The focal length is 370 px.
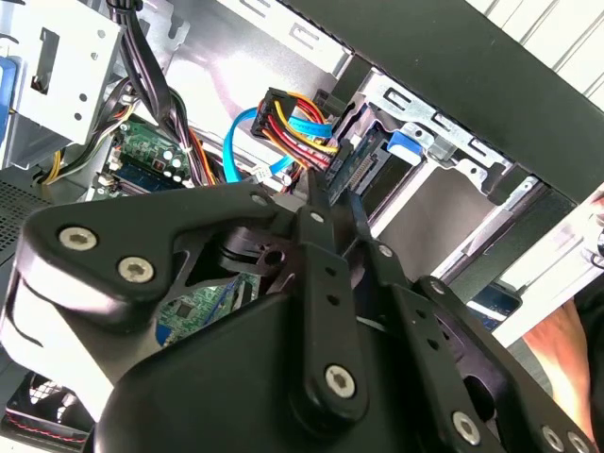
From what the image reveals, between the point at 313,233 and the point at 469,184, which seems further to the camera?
the point at 469,184

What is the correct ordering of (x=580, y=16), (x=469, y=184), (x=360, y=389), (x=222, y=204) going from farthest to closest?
1. (x=580, y=16)
2. (x=469, y=184)
3. (x=222, y=204)
4. (x=360, y=389)

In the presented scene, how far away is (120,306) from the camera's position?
6.3 cm

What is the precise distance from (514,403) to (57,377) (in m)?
0.10

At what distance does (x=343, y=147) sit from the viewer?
0.639ft

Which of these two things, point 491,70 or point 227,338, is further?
point 491,70

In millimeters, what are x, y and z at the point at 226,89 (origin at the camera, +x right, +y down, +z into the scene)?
(-65, -117, 321)

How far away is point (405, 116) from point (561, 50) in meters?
0.22

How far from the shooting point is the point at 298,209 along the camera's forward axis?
122 millimetres

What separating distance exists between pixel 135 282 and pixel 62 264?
0.01m

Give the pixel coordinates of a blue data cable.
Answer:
(227, 151)

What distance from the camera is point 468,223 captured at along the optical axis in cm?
21.1

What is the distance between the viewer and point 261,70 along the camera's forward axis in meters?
0.31

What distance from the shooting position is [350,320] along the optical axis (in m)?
0.08

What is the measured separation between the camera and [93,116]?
17.2 centimetres

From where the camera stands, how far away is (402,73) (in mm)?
150

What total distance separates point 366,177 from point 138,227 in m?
0.14

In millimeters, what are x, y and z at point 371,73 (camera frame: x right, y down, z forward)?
(29, -63, 154)
